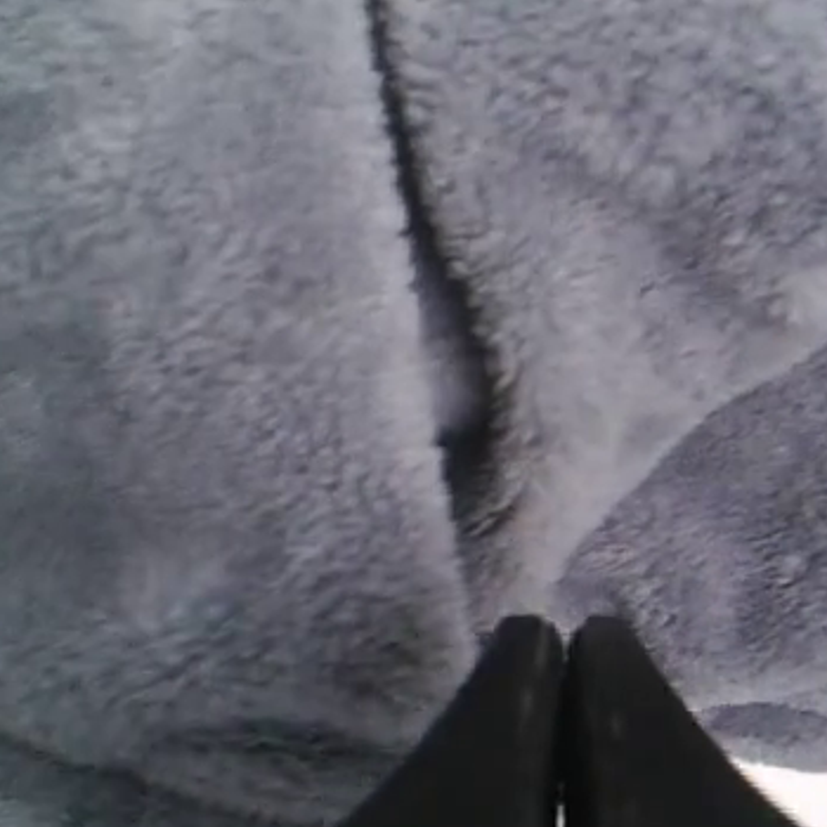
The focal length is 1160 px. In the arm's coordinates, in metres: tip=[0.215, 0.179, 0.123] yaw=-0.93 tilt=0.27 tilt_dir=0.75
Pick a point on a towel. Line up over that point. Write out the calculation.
Towel: pixel (577, 298)
Going straight down, the gripper lands at: (563, 590)
Gap right in the picture ≈ 0.001 m
Gap up in the picture ≈ 0.049 m
Picture right, in the arm's axes = (cos(yaw), sin(yaw)) = (cos(-0.93), sin(-0.93)) = (0.598, -0.802)
Picture up, in the arm's axes = (-sin(yaw), cos(yaw)) = (0.802, 0.598)
Move = gap right · picture right + gap up · picture up = 0.001 · (0.598, -0.802) + 0.049 · (0.802, 0.598) = (0.040, 0.029) m
New position = tip + move = (0.215, 0.179) + (0.040, 0.029) = (0.255, 0.208) m
Distance to move = √(0.040² + 0.029²) = 0.049 m
Lined up to begin with (within 0.02 m)? 0.049 ≥ 0.02, so no
